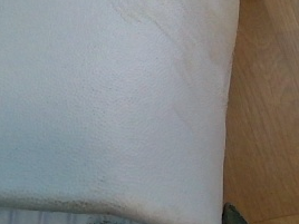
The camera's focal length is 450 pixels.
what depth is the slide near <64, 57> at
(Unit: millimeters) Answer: 86 mm
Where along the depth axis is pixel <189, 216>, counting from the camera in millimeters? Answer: 79 mm
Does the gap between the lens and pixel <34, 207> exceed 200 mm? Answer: no
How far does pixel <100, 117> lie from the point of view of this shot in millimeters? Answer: 80 mm
